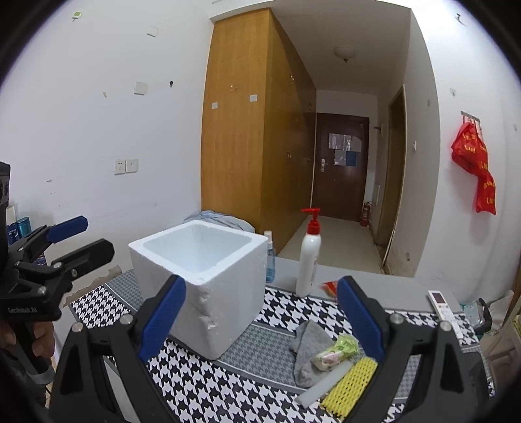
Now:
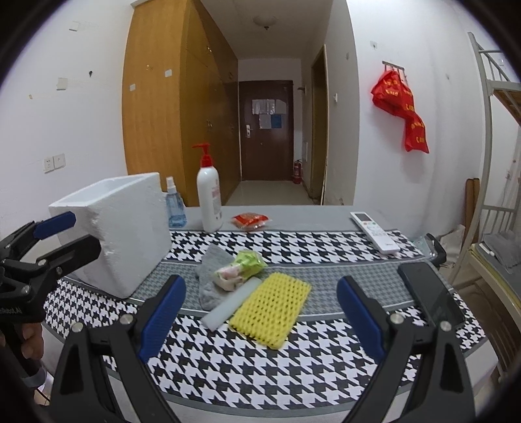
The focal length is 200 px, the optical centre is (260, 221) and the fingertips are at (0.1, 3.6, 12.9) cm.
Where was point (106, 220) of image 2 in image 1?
[215, 297]
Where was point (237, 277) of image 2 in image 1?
[336, 362]
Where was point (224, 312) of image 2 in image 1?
[318, 391]
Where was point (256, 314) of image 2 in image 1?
[344, 395]
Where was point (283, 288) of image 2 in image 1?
[371, 374]
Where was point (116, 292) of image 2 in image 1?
[203, 354]
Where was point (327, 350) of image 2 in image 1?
out of view
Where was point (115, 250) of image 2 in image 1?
[217, 323]
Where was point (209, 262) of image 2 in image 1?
[308, 340]
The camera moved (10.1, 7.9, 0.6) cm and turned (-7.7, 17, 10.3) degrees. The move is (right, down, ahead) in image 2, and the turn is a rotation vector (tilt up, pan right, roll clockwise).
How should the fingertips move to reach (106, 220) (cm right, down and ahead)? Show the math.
Same point in image 1: (215, 297)
Lens distortion: too large to triangulate
Depth ≈ 21.0 cm
Right of the camera ≈ -20.7 cm
Down from the camera ≈ -0.1 cm
From the fingertips = (right, down, depth) − fingertips = (-20.7, -0.1, 21.0) − (0.1, 3.6, 12.9) = (-20.8, -3.7, 8.1) cm
If I closed now, would that point be between the fingertips? no
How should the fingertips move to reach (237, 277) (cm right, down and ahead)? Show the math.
Same point in image 1: (336, 362)
Lens distortion: too large to triangulate
Depth ≈ 27.1 cm
Right of the camera ≈ -3.2 cm
Down from the camera ≈ 7.8 cm
From the fingertips = (right, down, depth) − fingertips = (-3.2, 7.8, 27.1) − (0.1, 3.6, 12.9) = (-3.3, 4.2, 14.2) cm
If I closed now, would that point be between the fingertips? no
